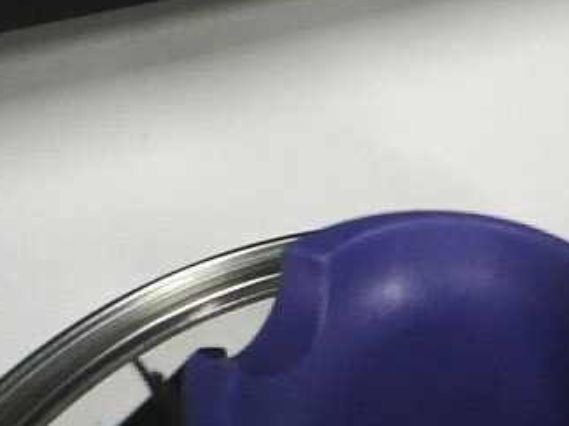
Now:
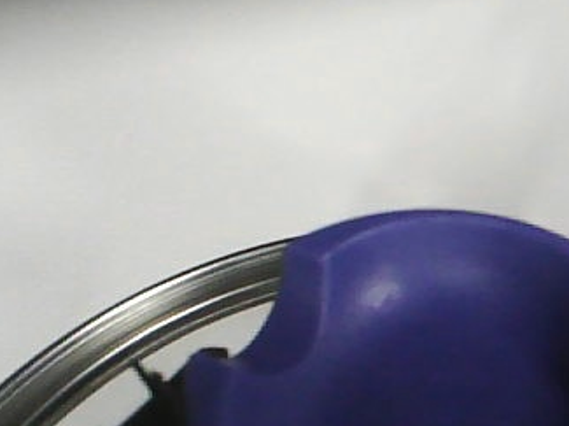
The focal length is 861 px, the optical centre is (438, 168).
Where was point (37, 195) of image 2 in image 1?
[295, 206]
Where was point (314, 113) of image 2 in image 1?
[519, 128]
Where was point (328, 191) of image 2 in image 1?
[530, 200]
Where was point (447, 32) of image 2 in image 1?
out of view
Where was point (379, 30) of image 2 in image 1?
out of view
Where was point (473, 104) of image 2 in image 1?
out of view
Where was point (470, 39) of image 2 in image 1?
out of view
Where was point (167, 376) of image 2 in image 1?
on the gripper
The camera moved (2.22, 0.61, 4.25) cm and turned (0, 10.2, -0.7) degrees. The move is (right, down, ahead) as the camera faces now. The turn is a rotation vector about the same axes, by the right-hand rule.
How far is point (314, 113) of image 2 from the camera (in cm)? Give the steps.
Match in image 1: (519, 128)
Lens distortion: small
With the camera's turn undone = (519, 128) rotated by (0, -10.2, 0.7) degrees = (366, 128)
Shift in x = 366 - 314 = 52 px
Pixels from centre = 366 - 438 = -72 px
Depth = (focal length * move right - pixels from centre * move ahead) / shift = (861 * 2.22 - (-72) * 4.25) / 52 = (1911.42 - (-306)) / 52 = 2217.42 / 52 = 42.6 cm
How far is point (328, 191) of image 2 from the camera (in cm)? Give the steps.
Match in image 1: (530, 200)
Lens distortion: small
With the camera's turn undone = (530, 200) rotated by (0, -10.2, 0.7) degrees = (376, 200)
Shift in x = 376 - 328 = 48 px
Pixels from centre = 376 - 438 = -62 px
Depth = (focal length * move right - pixels from centre * move ahead) / shift = (861 * 2.22 - (-62) * 4.25) / 48 = (1911.42 - (-263.5)) / 48 = 2174.92 / 48 = 45.3 cm
